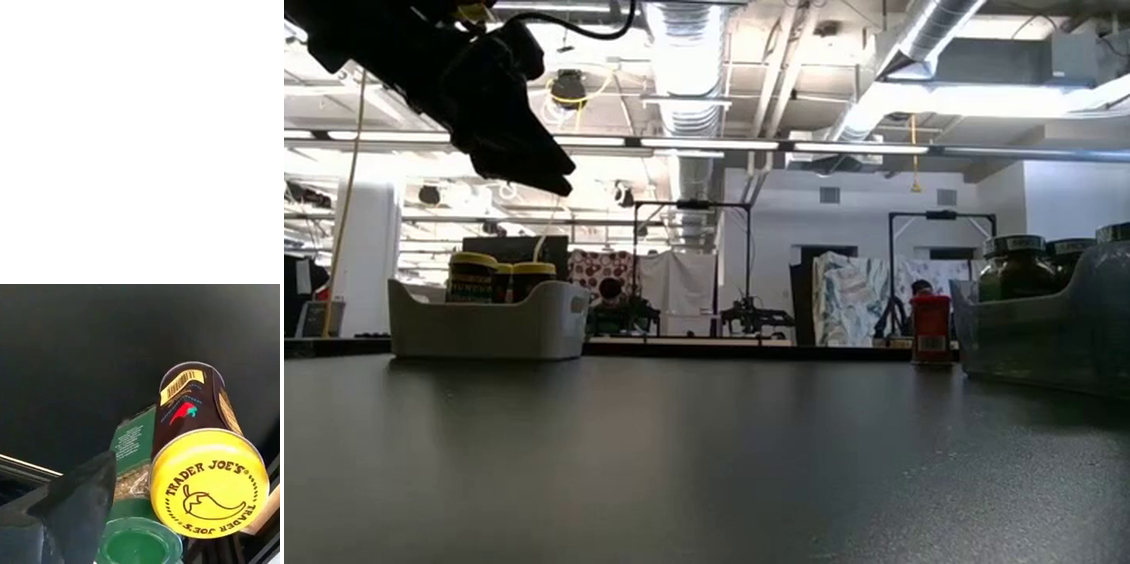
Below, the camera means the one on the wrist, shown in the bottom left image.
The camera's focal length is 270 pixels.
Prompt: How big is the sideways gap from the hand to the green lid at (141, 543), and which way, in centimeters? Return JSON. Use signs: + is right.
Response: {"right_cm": -2.7}

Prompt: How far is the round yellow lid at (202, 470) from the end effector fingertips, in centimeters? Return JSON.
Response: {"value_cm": 1.0}

